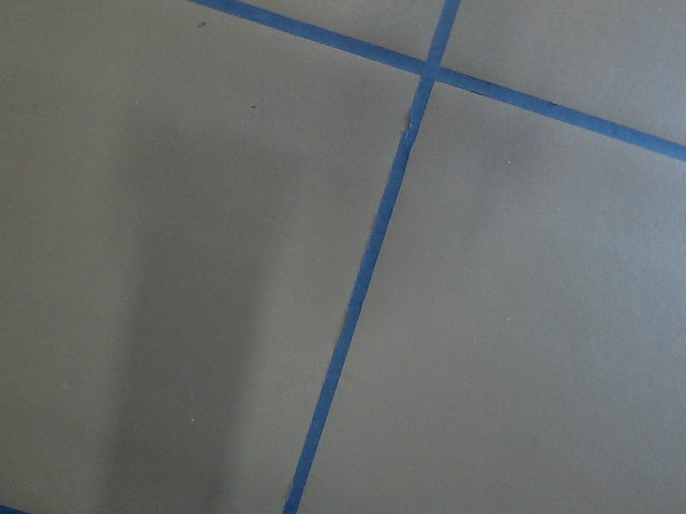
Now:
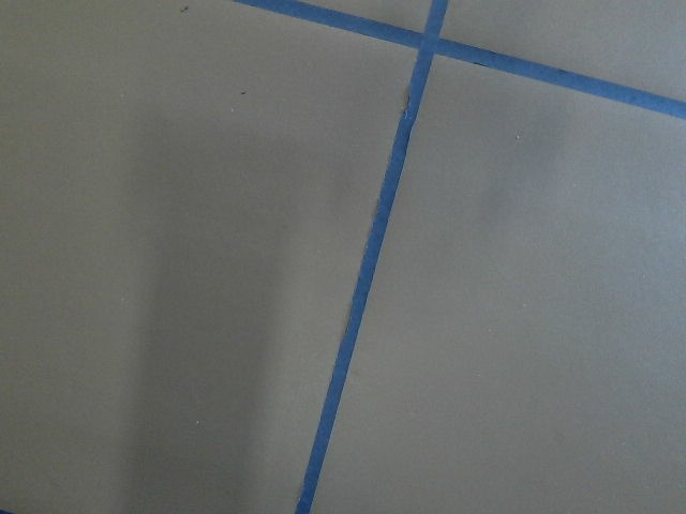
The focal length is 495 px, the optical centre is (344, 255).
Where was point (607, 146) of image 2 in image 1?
[589, 174]
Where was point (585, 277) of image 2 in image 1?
[565, 295]
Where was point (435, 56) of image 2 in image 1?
[436, 83]
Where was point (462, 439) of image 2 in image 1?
[445, 444]
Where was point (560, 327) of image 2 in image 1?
[540, 340]
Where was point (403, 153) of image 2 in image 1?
[402, 171]
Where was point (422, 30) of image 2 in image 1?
[425, 58]
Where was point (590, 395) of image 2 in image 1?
[565, 406]
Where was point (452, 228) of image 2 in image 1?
[445, 244]
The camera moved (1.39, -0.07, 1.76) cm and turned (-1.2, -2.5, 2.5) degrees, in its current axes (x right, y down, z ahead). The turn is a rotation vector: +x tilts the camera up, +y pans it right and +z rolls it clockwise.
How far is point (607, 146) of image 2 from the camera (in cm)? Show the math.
Same point in image 1: (589, 174)
Lens distortion: small
Corrected for the turn = (589, 174) rotated by (1.2, 2.5, -2.5) degrees = (613, 150)
Parallax in x = 613 − 607 = 6 px, too small to triangulate
Depth ≈ 32.1 cm
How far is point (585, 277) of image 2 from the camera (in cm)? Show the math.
Same point in image 1: (565, 295)
Lens distortion: small
Corrected for the turn = (565, 295) rotated by (1.2, 2.5, -2.5) degrees = (592, 275)
Parallax in x = 592 − 585 = 7 px, too small to triangulate
Depth ≈ 33.1 cm
